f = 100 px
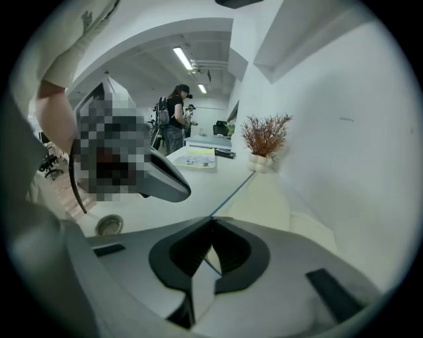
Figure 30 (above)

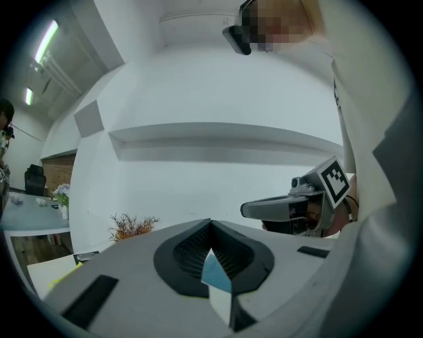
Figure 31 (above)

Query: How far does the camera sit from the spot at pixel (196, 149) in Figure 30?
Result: 65.2 cm
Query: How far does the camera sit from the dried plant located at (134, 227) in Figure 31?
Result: 36.1 cm
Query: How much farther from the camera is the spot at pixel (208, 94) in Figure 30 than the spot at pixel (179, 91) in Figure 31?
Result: 394.9 cm
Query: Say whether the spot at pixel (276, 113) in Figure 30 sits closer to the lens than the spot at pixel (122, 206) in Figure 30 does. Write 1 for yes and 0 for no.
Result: 0
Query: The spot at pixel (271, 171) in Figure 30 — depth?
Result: 48.3 cm
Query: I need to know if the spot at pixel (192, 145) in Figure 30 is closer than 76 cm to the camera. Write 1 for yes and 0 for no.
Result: 0
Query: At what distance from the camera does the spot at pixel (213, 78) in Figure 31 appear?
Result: 47.0 cm
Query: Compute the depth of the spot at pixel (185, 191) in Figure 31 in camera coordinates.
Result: 52.3 cm
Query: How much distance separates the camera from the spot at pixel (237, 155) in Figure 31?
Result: 56.9 cm
